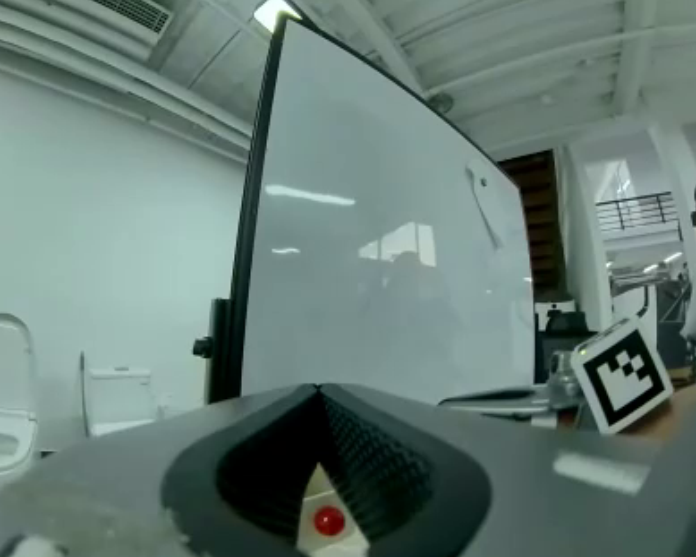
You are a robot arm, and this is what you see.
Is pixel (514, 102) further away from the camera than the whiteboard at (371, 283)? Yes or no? yes
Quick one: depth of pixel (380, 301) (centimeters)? 46.4 cm or so.
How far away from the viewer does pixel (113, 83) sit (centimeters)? 108.0 cm, roughly.
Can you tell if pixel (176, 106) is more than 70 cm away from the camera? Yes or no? yes
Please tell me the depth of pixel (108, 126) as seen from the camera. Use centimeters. I'd say 131.1 cm.
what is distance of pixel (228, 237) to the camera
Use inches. Pixel (228, 237) sits about 85.0 in away.
